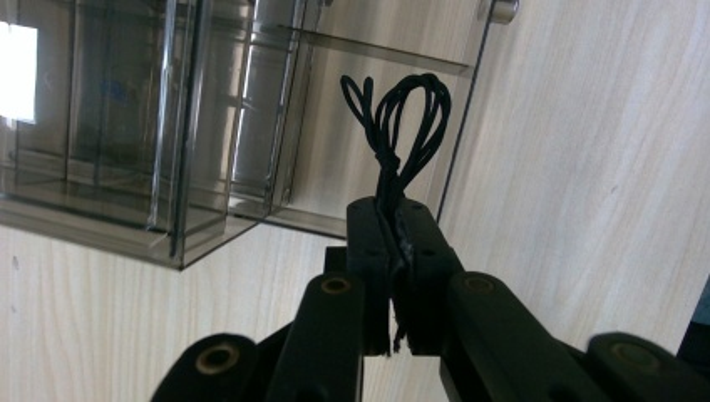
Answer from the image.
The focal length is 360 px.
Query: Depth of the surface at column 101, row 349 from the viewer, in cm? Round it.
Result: 24 centimetres
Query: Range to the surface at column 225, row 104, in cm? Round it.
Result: 20 centimetres
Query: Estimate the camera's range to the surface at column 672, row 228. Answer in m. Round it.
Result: 0.19 metres
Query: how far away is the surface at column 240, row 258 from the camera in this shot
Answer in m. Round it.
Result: 0.22 metres
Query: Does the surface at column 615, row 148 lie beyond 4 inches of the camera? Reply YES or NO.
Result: YES
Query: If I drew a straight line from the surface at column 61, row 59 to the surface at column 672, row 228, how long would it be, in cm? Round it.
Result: 34 centimetres
